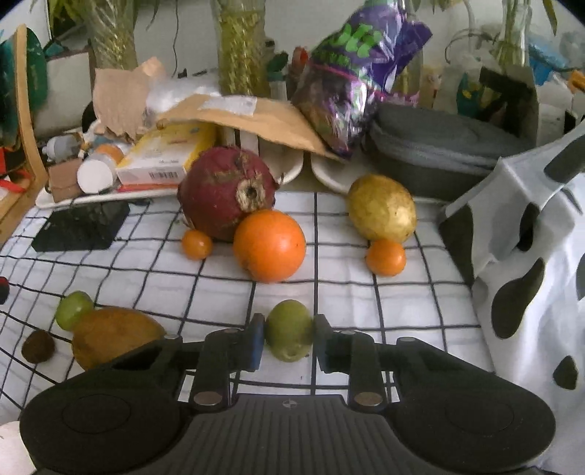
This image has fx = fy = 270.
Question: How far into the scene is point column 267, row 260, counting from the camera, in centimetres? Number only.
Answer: 17.8

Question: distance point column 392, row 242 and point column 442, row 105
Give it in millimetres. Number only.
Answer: 333

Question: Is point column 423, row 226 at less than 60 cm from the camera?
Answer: yes

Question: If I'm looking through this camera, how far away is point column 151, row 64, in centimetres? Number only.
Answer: 35.3

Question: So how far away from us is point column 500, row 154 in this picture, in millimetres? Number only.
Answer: 189

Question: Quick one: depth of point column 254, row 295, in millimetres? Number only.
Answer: 199

